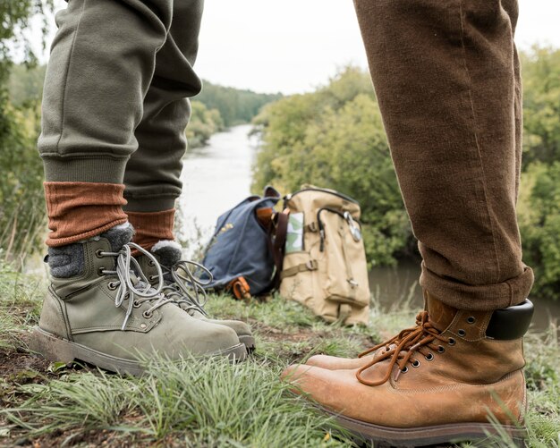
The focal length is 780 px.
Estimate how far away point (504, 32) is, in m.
1.022
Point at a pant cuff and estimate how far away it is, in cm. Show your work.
Location: (479, 291)
Edges: (420, 285), (528, 292)
Apparent size = √((528 − 420)² + (292 − 285)²) = 108 px
Real size ≈ 14.5 cm
Distance = focal length × real size ÷ apparent size = 780 × 14.5 ÷ 108 = 104.7 cm
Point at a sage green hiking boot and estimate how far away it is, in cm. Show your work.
Location: (119, 310)
Edges: (49, 287), (244, 357)
Apparent size = √((244 − 49)² + (357 − 287)²) = 207 px
Real size ≈ 30.5 cm
Distance = focal length × real size ÷ apparent size = 780 × 30.5 ÷ 207 = 114.9 cm
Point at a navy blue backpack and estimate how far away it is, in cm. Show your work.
Location: (247, 248)
Edges: (232, 292), (267, 186)
Apparent size = √((267 − 232)² + (292 − 186)²) = 112 px
Real size ≈ 34.8 cm
Distance = focal length × real size ÷ apparent size = 780 × 34.8 ÷ 112 = 242.4 cm
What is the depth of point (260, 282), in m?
2.383
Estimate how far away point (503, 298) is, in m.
1.048
